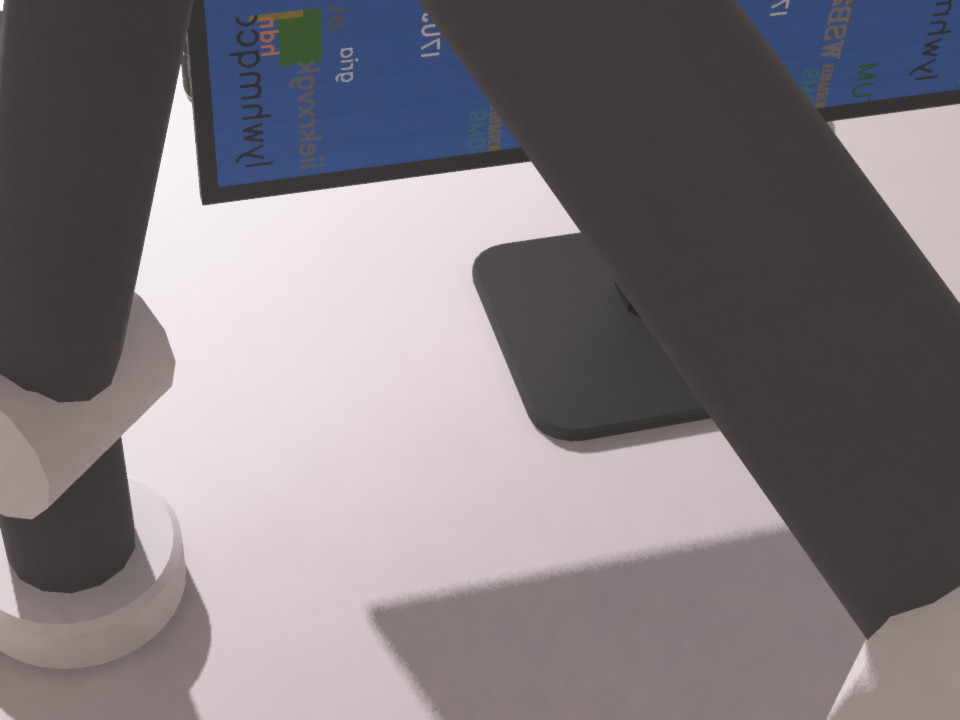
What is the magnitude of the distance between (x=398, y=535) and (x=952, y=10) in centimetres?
41.6

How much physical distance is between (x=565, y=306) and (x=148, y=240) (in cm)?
27.0

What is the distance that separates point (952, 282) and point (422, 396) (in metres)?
0.357

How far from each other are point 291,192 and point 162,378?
149 millimetres

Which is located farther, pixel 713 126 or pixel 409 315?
pixel 409 315

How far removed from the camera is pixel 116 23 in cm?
56.1

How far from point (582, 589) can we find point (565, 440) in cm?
10.5

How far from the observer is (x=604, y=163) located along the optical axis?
39.0cm

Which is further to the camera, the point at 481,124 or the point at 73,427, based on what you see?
the point at 481,124

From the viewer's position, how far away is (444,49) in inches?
33.37

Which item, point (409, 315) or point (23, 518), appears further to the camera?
point (409, 315)

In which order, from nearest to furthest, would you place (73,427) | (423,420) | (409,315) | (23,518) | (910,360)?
1. (910,360)
2. (73,427)
3. (23,518)
4. (423,420)
5. (409,315)

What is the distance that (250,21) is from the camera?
2.644ft

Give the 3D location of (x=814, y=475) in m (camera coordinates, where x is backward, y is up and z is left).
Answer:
(-0.380, -0.026, -0.075)

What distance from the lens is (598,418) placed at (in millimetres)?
963

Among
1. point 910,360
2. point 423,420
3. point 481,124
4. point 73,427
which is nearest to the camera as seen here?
point 910,360

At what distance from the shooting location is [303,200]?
1108 millimetres

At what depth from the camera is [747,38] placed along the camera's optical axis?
1.298ft

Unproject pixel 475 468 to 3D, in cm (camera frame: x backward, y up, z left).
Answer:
(-94.5, -6.1, 0.3)

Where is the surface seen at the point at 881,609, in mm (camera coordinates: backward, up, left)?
(-380, -56, -90)

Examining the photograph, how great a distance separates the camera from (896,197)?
3.740 ft

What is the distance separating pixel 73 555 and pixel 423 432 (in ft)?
0.756

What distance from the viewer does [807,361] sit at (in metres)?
0.375
